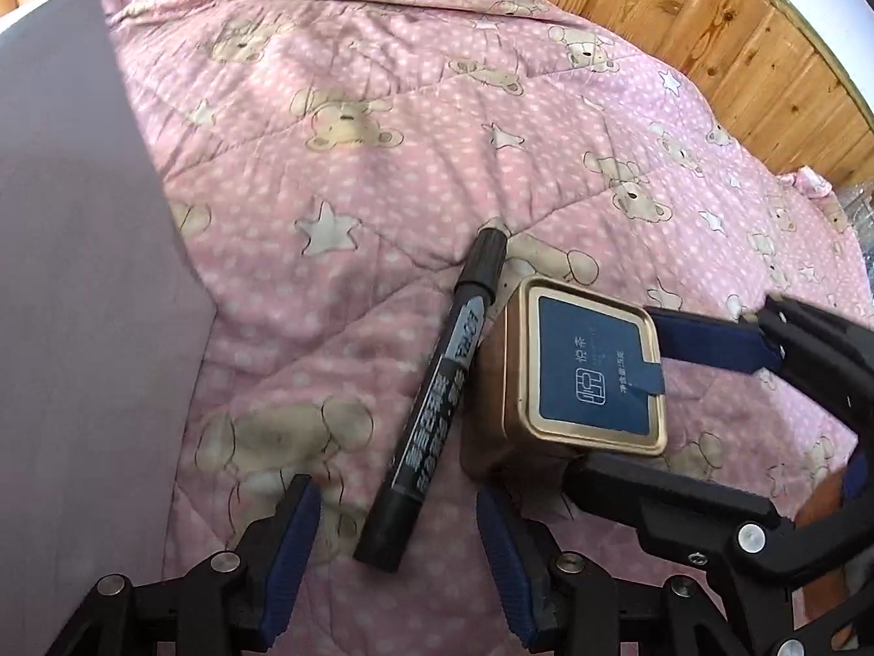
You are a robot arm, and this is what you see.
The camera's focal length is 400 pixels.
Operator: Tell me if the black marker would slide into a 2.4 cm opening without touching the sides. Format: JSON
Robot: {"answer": true}
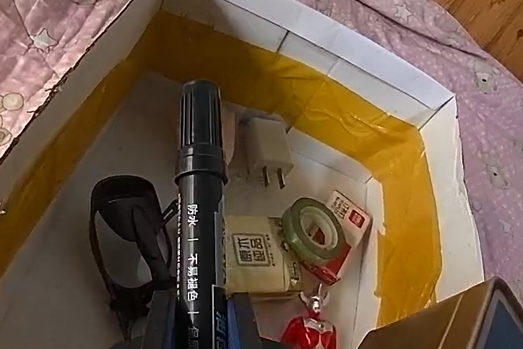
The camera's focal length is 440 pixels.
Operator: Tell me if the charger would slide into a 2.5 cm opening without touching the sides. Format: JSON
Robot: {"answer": false}
